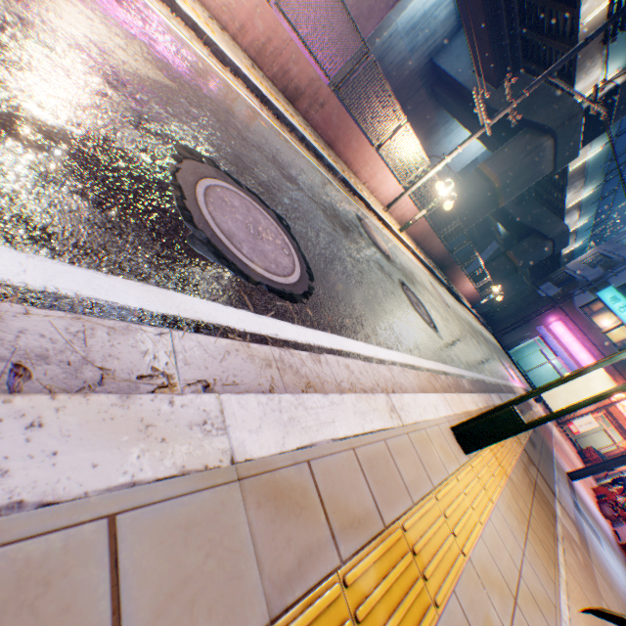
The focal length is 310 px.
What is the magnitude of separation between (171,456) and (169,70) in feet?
12.9

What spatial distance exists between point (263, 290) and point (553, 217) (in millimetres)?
32234

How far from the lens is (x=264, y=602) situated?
2.54ft

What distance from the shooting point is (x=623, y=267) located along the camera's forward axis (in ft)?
86.5

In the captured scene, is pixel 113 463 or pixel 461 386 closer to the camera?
pixel 113 463

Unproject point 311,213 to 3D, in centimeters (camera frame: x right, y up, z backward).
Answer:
(-2, 136, -428)

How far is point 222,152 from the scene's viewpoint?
9.95 feet

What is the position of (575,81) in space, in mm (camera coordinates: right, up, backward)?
(11826, 10416, -14094)

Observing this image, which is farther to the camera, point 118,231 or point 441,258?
point 441,258

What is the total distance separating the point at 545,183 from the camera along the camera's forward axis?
23.4 meters

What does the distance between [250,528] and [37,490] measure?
0.51 meters

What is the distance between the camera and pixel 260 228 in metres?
2.66

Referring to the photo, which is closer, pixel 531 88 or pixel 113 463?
pixel 113 463

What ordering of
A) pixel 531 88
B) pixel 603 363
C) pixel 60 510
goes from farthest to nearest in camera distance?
pixel 531 88
pixel 603 363
pixel 60 510

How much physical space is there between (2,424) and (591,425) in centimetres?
2219

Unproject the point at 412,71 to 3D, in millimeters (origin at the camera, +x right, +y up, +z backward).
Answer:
(6369, 15466, -20078)

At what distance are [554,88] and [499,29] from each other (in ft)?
14.3

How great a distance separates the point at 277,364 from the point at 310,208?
3.21 metres

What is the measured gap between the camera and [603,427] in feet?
84.2

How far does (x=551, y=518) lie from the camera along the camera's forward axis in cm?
363

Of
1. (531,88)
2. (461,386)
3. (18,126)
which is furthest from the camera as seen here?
(531,88)

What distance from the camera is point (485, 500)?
2.35m

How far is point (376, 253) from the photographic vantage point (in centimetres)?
643
